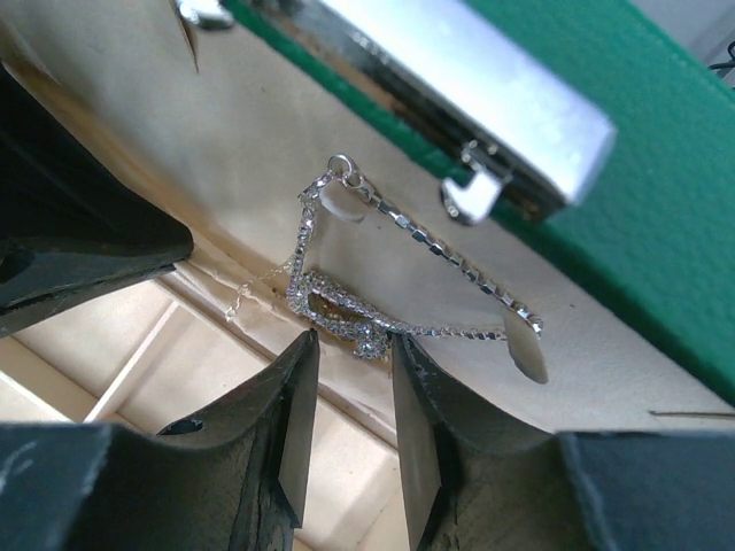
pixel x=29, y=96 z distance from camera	11.8 cm
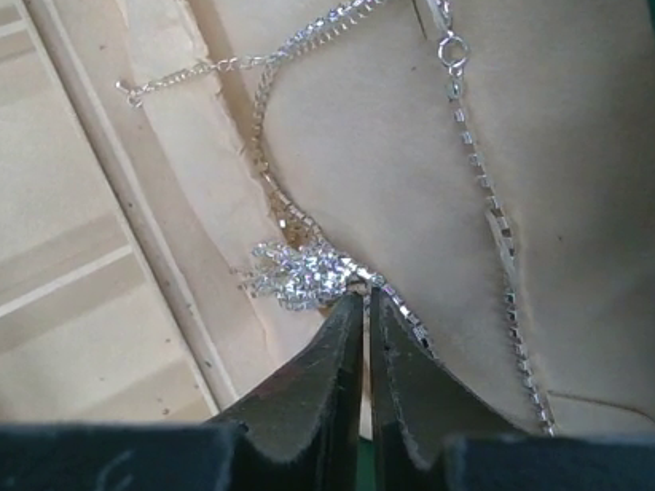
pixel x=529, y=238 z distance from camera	10.6 cm
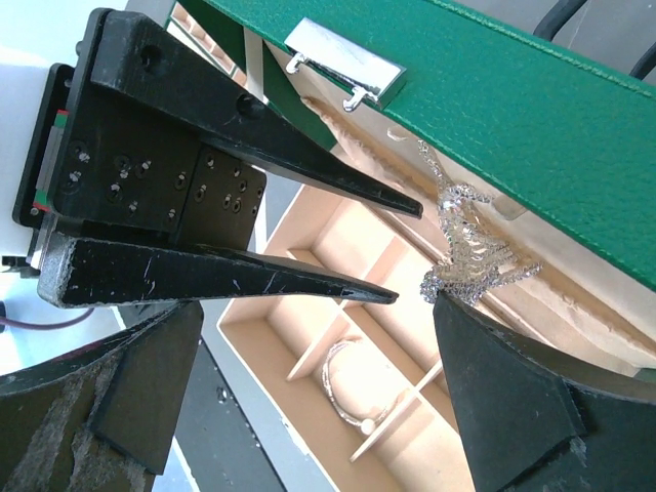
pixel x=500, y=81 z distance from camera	8.6 cm
